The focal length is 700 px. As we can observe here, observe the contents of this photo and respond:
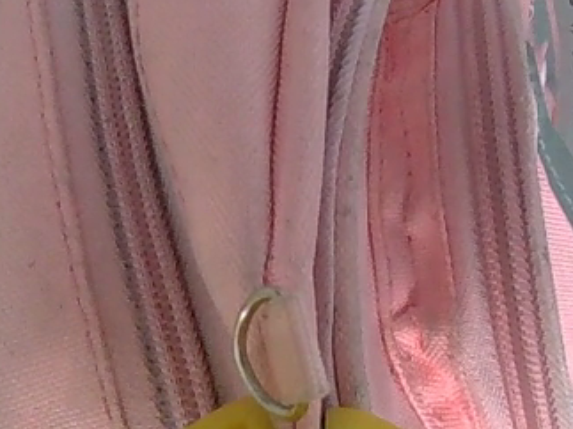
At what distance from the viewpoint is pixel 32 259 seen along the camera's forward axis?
10.2 cm

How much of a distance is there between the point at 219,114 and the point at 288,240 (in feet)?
0.064

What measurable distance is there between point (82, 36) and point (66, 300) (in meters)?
0.038

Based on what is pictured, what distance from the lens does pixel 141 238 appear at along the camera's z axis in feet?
0.323

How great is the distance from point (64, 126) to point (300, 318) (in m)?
0.046

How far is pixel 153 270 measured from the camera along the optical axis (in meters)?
0.098

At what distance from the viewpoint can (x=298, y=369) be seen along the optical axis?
8.2 centimetres

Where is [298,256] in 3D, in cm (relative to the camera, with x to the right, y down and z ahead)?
(0.2, 0.5, 8.8)

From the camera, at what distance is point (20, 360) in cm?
10.2

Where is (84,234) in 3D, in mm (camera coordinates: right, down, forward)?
(-29, 3, 100)

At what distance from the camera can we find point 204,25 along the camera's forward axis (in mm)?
96

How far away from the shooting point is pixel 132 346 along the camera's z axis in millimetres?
98

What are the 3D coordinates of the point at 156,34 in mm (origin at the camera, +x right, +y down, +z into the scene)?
(-18, -25, 97)

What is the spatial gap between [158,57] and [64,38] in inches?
0.66

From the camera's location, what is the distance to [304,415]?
8.1 cm

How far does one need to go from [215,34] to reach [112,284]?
0.038m

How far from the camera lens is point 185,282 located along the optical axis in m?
0.097
